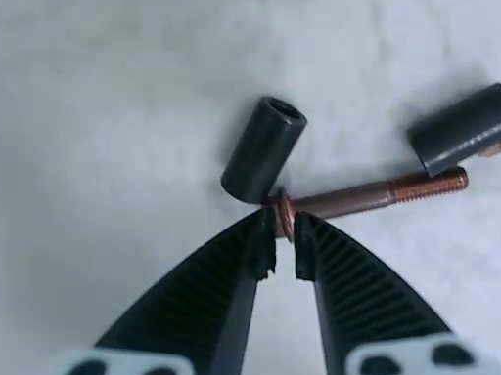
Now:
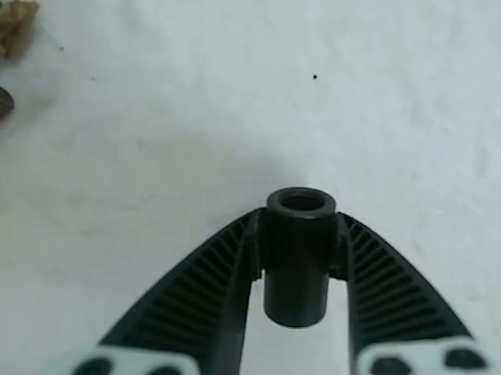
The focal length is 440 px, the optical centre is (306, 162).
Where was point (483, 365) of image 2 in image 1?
on the gripper
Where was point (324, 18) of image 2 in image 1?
out of view
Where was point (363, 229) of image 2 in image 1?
on the gripper
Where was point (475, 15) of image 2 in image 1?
out of view
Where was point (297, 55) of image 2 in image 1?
out of view
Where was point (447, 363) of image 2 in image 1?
on the gripper
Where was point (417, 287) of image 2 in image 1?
on the gripper
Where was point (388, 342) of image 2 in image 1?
on the gripper
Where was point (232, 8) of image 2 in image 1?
out of view
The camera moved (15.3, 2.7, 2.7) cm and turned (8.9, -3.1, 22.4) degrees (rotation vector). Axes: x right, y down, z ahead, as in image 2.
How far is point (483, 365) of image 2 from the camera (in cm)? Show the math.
In image 1: it moves with the camera, so can't triangulate
Depth by eye ≈ 7.2 cm
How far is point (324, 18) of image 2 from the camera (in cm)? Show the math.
In image 1: out of view, so can't triangulate
Depth by eye ≈ 12.9 cm
